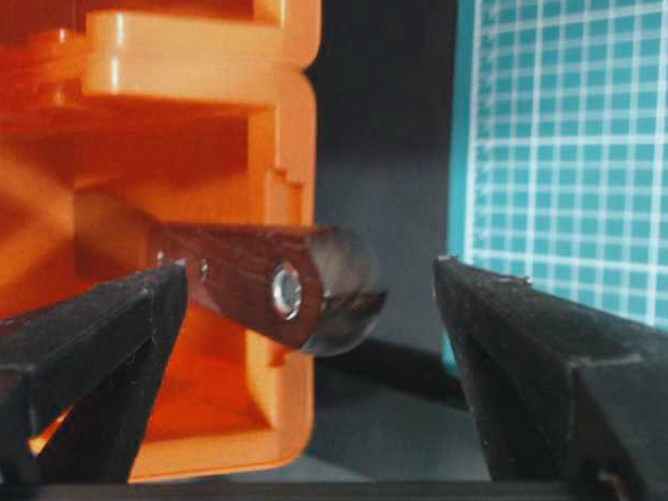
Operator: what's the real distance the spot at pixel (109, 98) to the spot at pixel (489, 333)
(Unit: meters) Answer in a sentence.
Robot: That's roughly 0.115 metres.
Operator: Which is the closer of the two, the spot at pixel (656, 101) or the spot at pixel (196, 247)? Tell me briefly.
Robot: The spot at pixel (196, 247), it seems.
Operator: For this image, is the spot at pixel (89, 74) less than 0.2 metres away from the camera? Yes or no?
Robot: Yes
